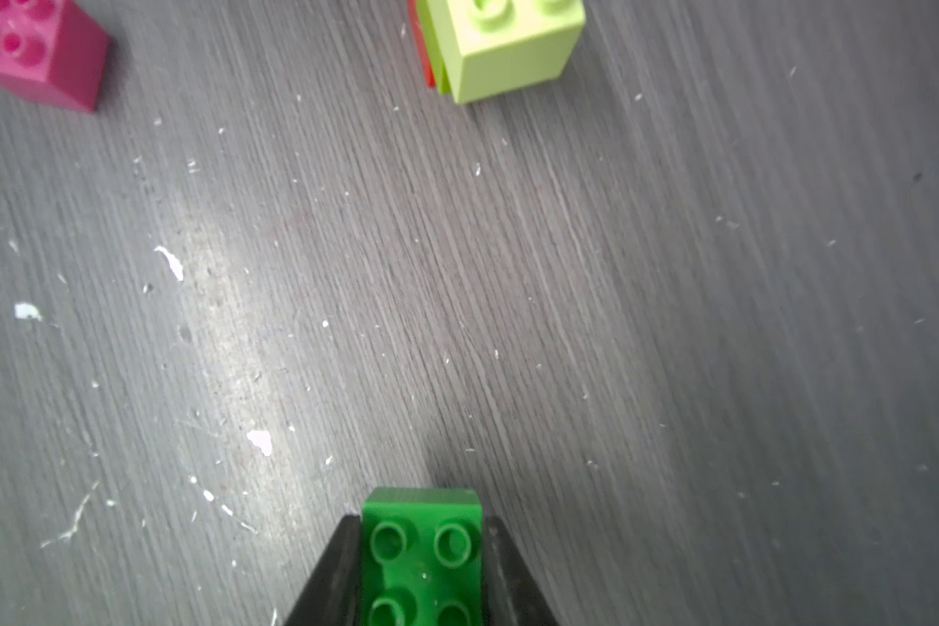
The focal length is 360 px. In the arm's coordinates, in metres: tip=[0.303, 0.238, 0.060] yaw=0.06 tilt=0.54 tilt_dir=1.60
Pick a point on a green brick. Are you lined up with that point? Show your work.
Green brick: at (505, 41)
Spot straight below the gripper: (437, 533)
Error right in the picture ~ 0.016 m
Error up in the picture ~ 0.115 m
Picture right, in the arm's axes = (cos(yaw), sin(yaw)) = (cos(0.06), sin(0.06)) = (0.998, 0.060)
Picture up, in the arm's axes = (-sin(yaw), cos(yaw)) = (-0.060, 0.998)
Move = error right * picture right + error up * picture up = 0.016 * (0.998, 0.060) + 0.115 * (-0.060, 0.998) = (0.009, 0.116) m
New position = tip + move = (0.303, 0.238) + (0.009, 0.116) = (0.312, 0.354) m
Length of the move = sqrt(0.009**2 + 0.116**2) = 0.116 m
Lined up (within 0.02 m)? 0.116 >= 0.02, so no
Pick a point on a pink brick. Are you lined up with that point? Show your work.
Pink brick: at (33, 46)
Spot straight below the gripper: (437, 533)
Error right in the picture ~ -0.142 m
Error up in the picture ~ 0.144 m
Picture right, in the arm's axes = (cos(yaw), sin(yaw)) = (cos(0.06), sin(0.06)) = (0.998, 0.060)
Picture up, in the arm's axes = (-sin(yaw), cos(yaw)) = (-0.060, 0.998)
Move = error right * picture right + error up * picture up = -0.142 * (0.998, 0.060) + 0.144 * (-0.060, 0.998) = (-0.150, 0.135) m
New position = tip + move = (0.303, 0.238) + (-0.150, 0.135) = (0.153, 0.373) m
Length of the move = sqrt((-0.150)**2 + 0.135**2) = 0.202 m
Lined up (within 0.02 m)? 0.202 >= 0.02, so no
